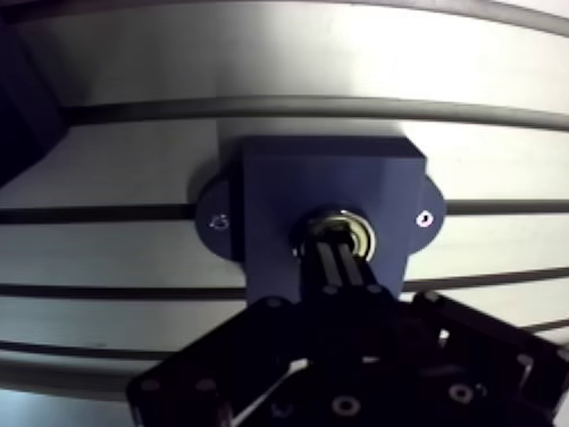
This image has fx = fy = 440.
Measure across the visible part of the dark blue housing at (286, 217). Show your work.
Actual size ~ 11.8 cm
Opposite edges: (195, 223), (445, 207)
Size in the image = sqrt((445 - 195)**2 + (223 - 207)**2) = 251 px
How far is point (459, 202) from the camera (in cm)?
21.1
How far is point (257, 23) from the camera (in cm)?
16.2
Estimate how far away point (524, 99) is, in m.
0.176
